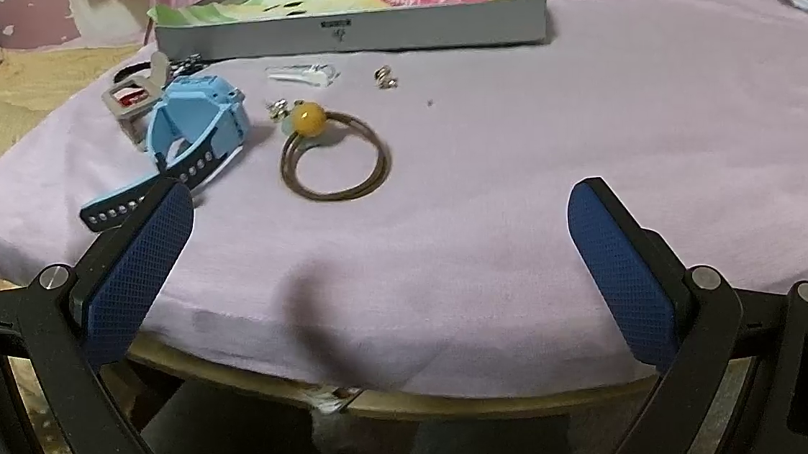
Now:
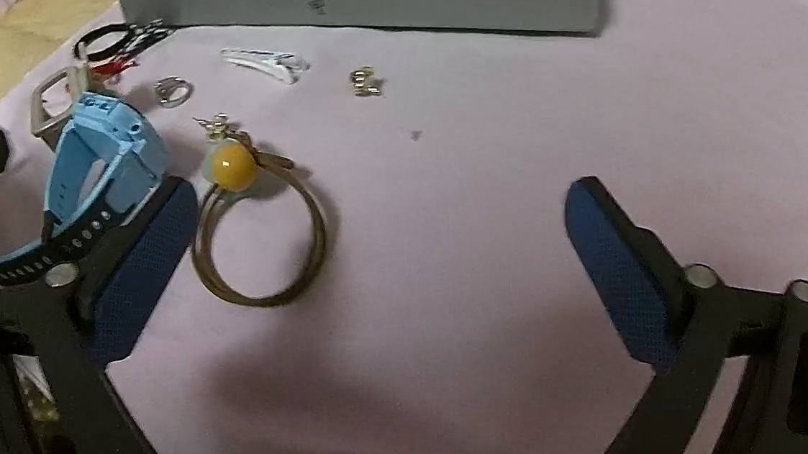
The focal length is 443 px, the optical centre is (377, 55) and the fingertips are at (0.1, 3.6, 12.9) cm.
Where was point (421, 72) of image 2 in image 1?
[423, 72]
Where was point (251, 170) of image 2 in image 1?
[323, 121]
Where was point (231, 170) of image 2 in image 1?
[310, 119]
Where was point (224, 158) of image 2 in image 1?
[304, 112]
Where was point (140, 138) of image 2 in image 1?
[235, 101]
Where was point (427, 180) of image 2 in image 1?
[445, 124]
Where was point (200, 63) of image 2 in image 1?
[246, 80]
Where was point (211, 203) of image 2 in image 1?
[291, 149]
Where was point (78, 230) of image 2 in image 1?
[186, 166]
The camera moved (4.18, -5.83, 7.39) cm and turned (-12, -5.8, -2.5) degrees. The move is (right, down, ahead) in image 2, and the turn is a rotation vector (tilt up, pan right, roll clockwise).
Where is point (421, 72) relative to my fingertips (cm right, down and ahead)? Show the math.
Match in image 1: (423, 72)
Lens distortion: small
Corrected for the turn = (423, 72) rotated by (12, 5.8, 2.5) degrees = (471, -19)
Disparity in y = -19 - 72 = -91 px
Pixels from centre = -19 - 55 = -74 px
Depth = (focal length * move down - pixels from centre * move ahead) / disparity = (443 * (-5.83) - (-74) * 7.39) / (-91) = (-2582.69 - (-546.86)) / (-91) = -2035.83 / (-91) = 22.4 cm
Right of the camera = (x - centre x) * depth / focal length = (421 - 377) * 22.4 / 443 = 2.2 cm
Down from the camera = (y - centre y) * depth / focal length = (72 - 55) * 22.4 / 443 = 0.9 cm
From the fingertips = (right, down, depth) - fingertips = (2.2, 0.9, 22.4) - (0.1, 3.6, 12.9) = (2.1, -2.7, 9.5) cm
Between the fingers? no
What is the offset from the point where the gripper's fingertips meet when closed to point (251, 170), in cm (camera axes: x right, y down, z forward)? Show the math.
Match in image 1: (323, 121)
Lens distortion: small
Corrected for the turn = (323, 121) rotated by (12, 5.8, 2.5) degrees = (368, 26)
Disparity in y = 26 - 170 = -144 px
Pixels from centre = 26 - 55 = -29 px
Depth = (focal length * move down - pixels from centre * move ahead) / disparity = (443 * (-5.83) - (-29) * 7.39) / (-144) = (-2582.69 - (-214.31)) / (-144) = -2368.38 / (-144) = 16.4 cm
Right of the camera ≈ -4.9 cm
Down from the camera ≈ 4.5 cm
From the fingertips = (right, down, depth) - fingertips = (-4.9, 4.5, 16.4) - (0.1, 3.6, 12.9) = (-5.0, 0.9, 3.5) cm
Between the fingers? no
